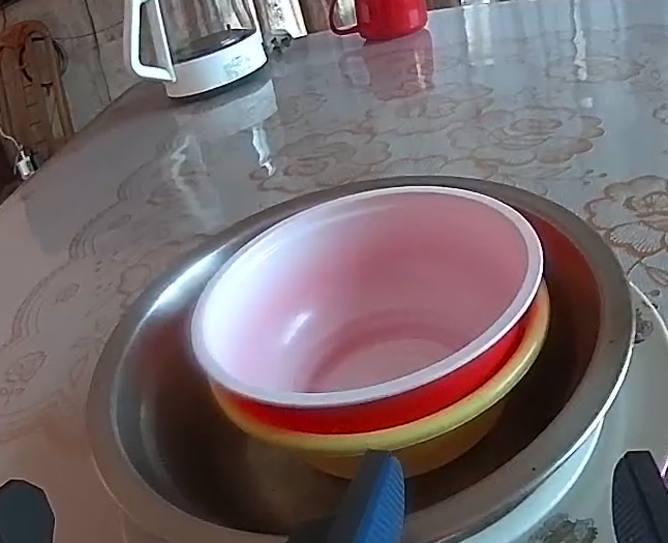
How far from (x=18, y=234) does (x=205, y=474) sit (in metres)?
0.48

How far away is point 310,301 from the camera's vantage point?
9.68 inches

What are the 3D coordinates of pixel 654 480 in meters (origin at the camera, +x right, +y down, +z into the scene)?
(0.052, 0.035, 0.092)

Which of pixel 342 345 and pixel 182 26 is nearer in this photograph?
pixel 342 345

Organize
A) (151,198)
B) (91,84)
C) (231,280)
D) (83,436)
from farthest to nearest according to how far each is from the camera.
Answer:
(91,84) > (151,198) > (83,436) > (231,280)

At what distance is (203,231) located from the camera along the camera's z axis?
17.59 inches

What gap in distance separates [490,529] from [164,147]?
569 mm

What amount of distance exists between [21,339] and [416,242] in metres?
0.30

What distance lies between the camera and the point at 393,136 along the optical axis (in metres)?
0.50

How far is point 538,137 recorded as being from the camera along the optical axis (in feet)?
1.42

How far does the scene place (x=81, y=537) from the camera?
0.25 m

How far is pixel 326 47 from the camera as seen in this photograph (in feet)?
2.64

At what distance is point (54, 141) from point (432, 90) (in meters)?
2.14

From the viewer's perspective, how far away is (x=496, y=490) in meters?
0.14

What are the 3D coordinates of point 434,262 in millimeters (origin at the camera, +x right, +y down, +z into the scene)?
(38, -3, 236)

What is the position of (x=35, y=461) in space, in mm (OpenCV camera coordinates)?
(-160, 93, 294)

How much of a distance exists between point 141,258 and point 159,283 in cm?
20.8

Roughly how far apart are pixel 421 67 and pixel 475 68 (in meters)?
0.06

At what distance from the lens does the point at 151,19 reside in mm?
691

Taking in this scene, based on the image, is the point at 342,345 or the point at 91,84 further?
the point at 91,84

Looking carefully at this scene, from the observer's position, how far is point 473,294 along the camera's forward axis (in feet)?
0.73

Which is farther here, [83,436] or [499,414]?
[83,436]

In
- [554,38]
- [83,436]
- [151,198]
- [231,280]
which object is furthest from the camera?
[554,38]
